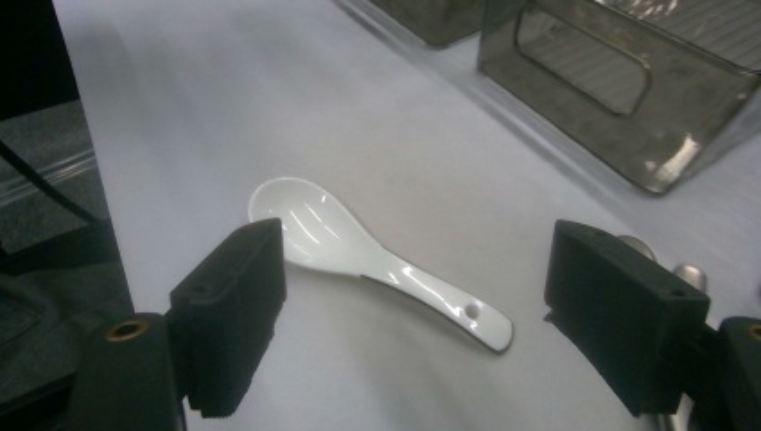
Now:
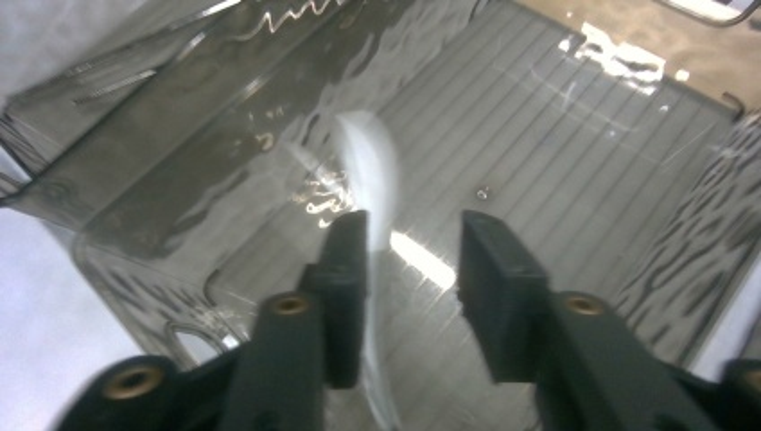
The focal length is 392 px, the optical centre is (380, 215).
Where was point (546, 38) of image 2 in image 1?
out of view
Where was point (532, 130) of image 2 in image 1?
[717, 32]
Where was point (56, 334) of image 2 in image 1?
[374, 71]
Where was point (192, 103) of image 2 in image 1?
out of view
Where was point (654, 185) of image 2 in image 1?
out of view
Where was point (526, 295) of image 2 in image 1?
on the gripper
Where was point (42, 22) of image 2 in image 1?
out of view
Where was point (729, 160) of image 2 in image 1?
out of view
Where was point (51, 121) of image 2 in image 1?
out of view
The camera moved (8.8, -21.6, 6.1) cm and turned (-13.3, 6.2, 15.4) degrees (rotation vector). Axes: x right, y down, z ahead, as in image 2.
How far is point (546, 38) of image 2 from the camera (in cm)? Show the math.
Same point in image 1: out of view, so can't triangulate
Depth by eye ≈ 23.0 cm
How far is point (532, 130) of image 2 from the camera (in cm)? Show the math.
Same point in image 1: (717, 32)
Lens distortion: small
Corrected for the turn = (717, 32) rotated by (13.3, -6.2, -15.4) degrees = (623, -163)
Parallax in y = -163 - 130 = -293 px
Pixels from centre = -163 - 215 = -378 px
Depth = (focal length * move down - pixels from centre * move ahead) / parallax = (392 * (-21.6) - (-378) * 6.1) / (-293) = (-8467.2 - (-2305.8)) / (-293) = -6161.4 / (-293) = 21.0 cm
